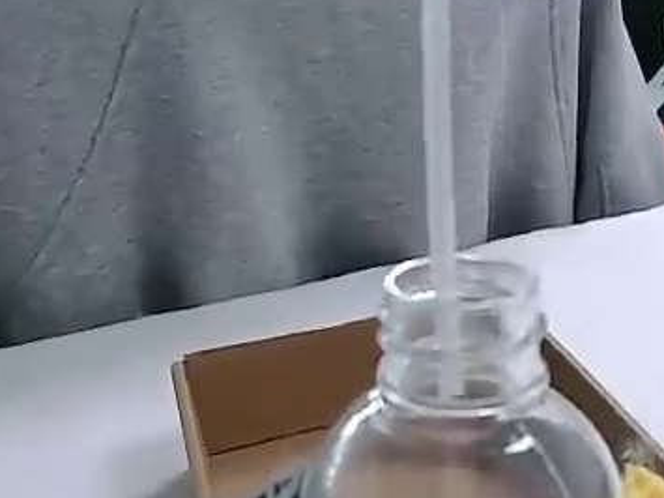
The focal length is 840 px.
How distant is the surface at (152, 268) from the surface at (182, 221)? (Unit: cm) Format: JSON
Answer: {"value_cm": 3.3}
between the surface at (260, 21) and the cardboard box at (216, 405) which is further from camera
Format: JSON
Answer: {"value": "surface at (260, 21)"}
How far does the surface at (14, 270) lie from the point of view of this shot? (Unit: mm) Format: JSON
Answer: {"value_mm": 457}
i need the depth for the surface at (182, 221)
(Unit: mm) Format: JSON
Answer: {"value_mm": 466}
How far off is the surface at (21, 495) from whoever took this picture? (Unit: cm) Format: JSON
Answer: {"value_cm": 36.0}
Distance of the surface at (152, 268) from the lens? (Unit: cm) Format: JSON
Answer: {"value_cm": 47.7}
